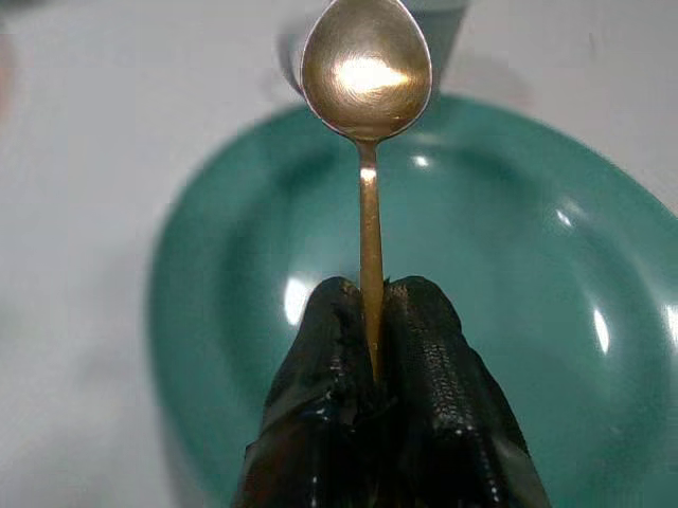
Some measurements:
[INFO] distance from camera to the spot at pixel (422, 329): 7.5 centimetres
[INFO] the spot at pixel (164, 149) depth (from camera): 23.8 centimetres
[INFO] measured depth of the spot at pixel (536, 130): 22.4 centimetres
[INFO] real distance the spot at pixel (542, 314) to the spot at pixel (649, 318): 4.2 centimetres
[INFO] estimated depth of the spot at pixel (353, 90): 12.7 centimetres
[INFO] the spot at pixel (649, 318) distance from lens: 17.9 centimetres
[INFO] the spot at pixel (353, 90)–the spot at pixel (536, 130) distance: 14.1 centimetres
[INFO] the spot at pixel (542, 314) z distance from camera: 19.1 centimetres
